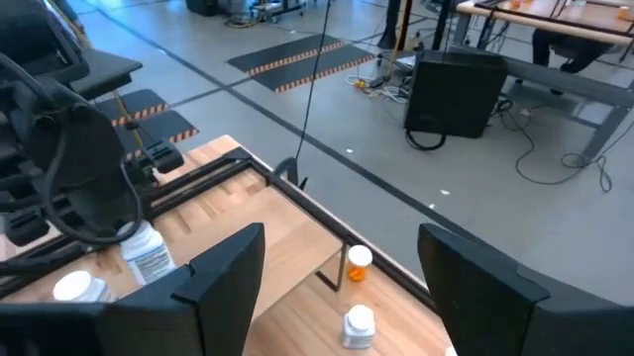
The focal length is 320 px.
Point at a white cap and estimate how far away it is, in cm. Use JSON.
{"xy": [71, 287], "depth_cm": 37.6}
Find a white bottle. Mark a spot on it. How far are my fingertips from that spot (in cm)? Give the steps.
Where the fingertips would meet: pixel (344, 234), depth ≈ 10.9 cm
White bottle: pixel (146, 256), depth ≈ 41.1 cm
Ahead = object depth - fingertip depth = 41.1 - 10.9 = 30.2 cm
Right of the fingertips ≈ -22.4 cm
Down from the fingertips ≈ 8.1 cm
Distance = √(ahead² + right² + down²) = √(30.2² + (-22.4)² + 8.1²) = 38.5 cm
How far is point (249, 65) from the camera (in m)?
3.58
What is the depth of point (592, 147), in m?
2.38
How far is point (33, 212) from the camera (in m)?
0.33
